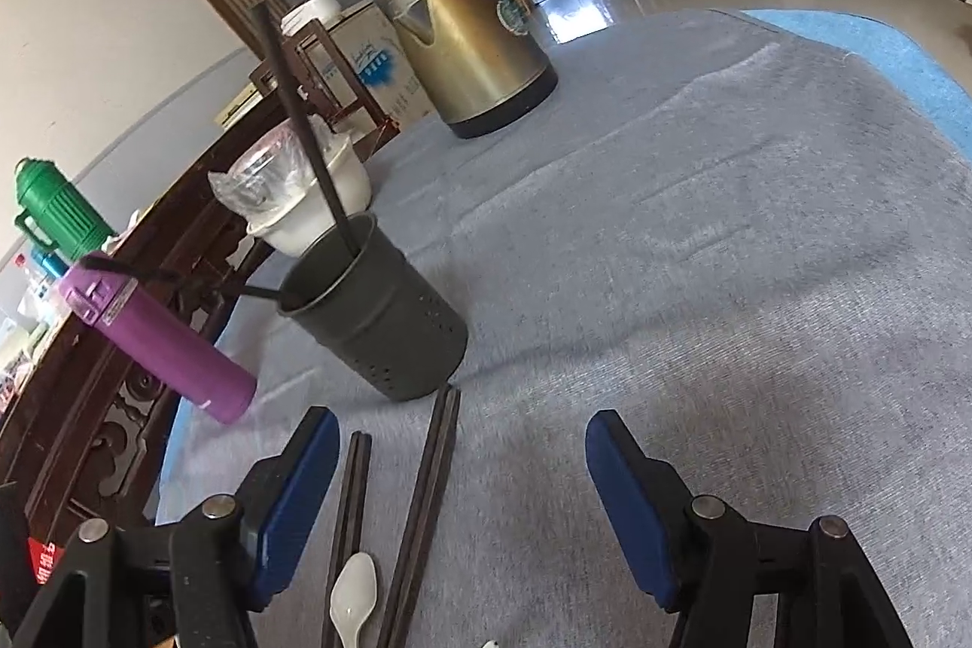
Tip to tip, the dark round holder measures about 0.123 m.
Measured in 3D, the distance from the white spoon at (352, 597) to the gray cloth at (724, 240) is 0.281 m.
A straight line from the chopstick at (440, 438) to the dark round holder at (365, 305) would be 0.085 m long.
